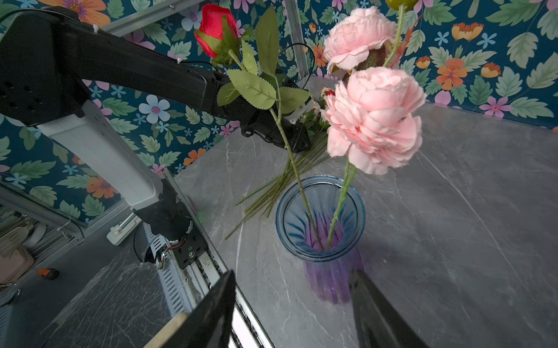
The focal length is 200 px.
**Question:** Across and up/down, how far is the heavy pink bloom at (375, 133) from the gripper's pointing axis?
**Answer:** Right 5.6 centimetres; up 4.9 centimetres.

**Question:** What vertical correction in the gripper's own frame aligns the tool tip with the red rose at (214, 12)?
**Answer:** Up 14.1 centimetres.

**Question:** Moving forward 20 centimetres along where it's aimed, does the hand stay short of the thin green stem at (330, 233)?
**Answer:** No.

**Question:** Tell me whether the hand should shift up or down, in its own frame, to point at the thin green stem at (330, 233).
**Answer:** Down.

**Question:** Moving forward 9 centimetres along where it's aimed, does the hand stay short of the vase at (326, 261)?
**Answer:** No.

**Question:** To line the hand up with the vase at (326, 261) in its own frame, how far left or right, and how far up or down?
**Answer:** Right 3.5 centimetres; down 7.2 centimetres.

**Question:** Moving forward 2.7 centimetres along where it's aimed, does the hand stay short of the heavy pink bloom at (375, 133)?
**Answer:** Yes.

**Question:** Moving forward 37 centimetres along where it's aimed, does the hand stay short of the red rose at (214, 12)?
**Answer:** No.

